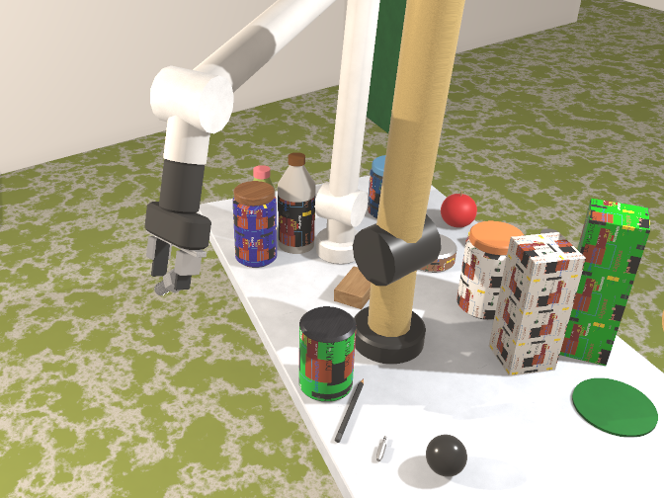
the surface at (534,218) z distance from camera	265 cm.
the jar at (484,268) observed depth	102 cm.
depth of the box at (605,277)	92 cm.
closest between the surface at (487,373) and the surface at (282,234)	The surface at (487,373).
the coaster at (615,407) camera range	91 cm.
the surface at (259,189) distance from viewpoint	113 cm.
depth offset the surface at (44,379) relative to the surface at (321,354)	94 cm.
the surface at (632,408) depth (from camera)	91 cm.
